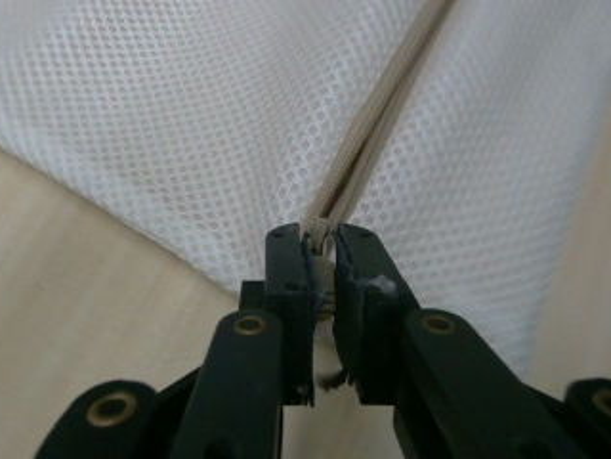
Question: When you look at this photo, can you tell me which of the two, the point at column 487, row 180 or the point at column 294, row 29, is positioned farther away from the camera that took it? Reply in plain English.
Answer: Depth comparison of the point at column 487, row 180 and the point at column 294, row 29: the farther is the point at column 294, row 29.

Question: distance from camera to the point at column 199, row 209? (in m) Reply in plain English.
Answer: The point at column 199, row 209 sits 0.140 m from the camera.

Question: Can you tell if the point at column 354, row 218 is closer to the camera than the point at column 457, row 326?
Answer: No

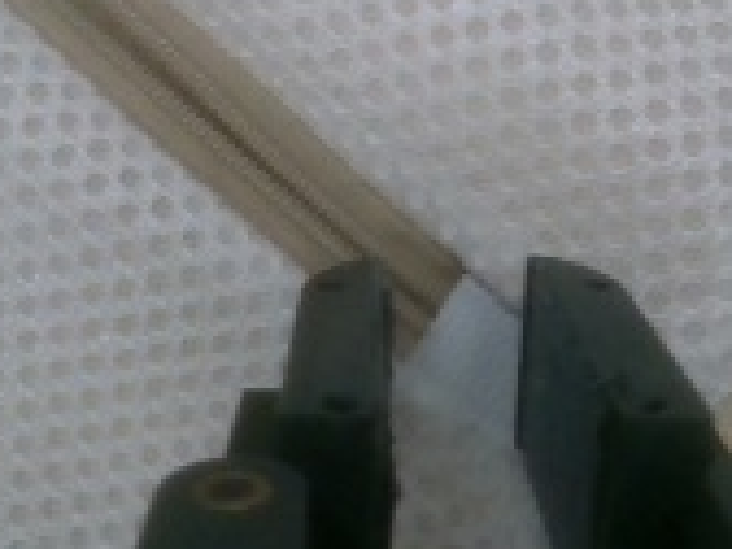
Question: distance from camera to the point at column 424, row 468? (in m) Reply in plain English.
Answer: The point at column 424, row 468 sits 0.095 m from the camera.

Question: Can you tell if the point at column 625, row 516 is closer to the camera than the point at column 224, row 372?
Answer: Yes

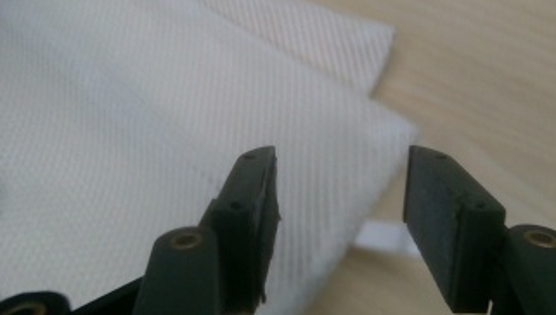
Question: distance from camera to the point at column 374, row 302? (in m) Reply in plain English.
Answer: The point at column 374, row 302 sits 0.164 m from the camera.

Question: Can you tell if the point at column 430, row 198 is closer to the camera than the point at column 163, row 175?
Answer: Yes

